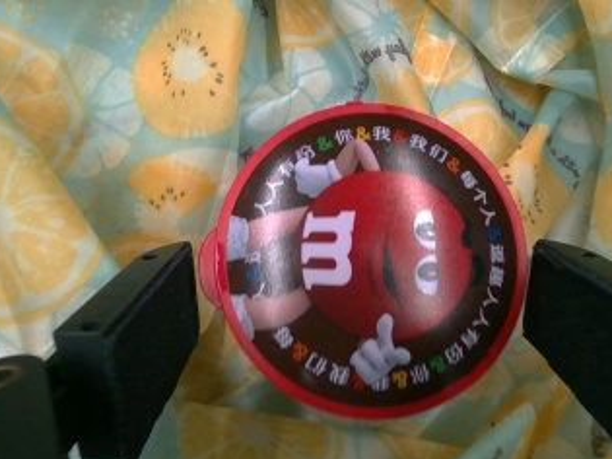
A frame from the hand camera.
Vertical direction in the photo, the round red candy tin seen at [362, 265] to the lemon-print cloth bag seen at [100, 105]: up.
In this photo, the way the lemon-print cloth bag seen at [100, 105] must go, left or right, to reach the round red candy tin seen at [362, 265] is right.
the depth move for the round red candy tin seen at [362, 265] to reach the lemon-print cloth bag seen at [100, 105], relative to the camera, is farther
